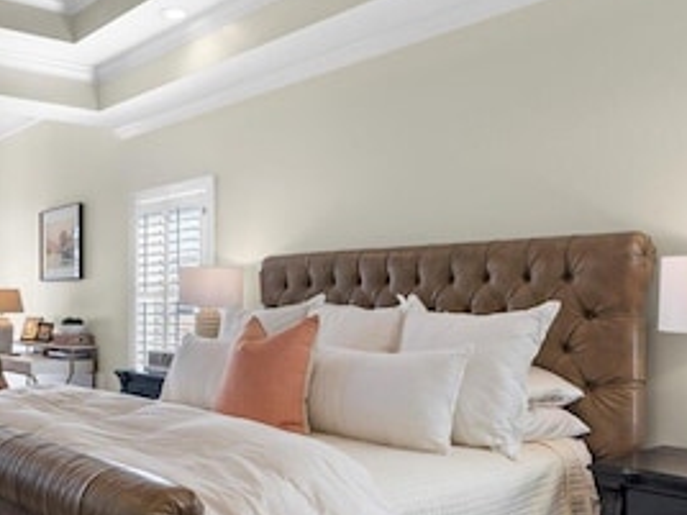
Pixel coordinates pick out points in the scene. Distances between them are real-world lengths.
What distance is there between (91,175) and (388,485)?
4.93 metres

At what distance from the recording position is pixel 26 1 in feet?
16.1

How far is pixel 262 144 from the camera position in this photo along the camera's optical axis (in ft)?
16.1

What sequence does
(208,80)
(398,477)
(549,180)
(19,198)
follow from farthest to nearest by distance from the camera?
1. (19,198)
2. (208,80)
3. (549,180)
4. (398,477)

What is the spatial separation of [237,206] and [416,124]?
4.71 ft

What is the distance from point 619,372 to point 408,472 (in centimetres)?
113

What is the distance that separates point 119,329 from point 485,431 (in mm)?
3896

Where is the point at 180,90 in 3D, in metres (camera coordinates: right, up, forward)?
(-1.09, 1.10, 5.16)

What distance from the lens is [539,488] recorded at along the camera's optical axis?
111 inches

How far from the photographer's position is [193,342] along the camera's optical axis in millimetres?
3519

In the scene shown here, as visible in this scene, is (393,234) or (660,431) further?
(393,234)

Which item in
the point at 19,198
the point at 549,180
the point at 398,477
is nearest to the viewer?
the point at 398,477

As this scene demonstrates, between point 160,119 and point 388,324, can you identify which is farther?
point 160,119

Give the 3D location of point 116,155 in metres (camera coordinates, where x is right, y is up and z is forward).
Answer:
(-1.83, 0.83, 6.16)

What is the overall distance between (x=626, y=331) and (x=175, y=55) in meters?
3.14

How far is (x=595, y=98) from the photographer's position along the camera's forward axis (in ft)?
11.6

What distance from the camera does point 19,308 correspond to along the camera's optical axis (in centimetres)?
704

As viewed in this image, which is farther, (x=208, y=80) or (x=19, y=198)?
(x=19, y=198)

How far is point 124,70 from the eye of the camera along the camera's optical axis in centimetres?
539

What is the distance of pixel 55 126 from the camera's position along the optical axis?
23.1ft

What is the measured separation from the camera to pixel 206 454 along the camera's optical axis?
2063 millimetres

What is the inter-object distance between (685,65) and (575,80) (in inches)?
16.2

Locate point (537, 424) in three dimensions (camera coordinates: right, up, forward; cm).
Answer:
(68, -62, 312)
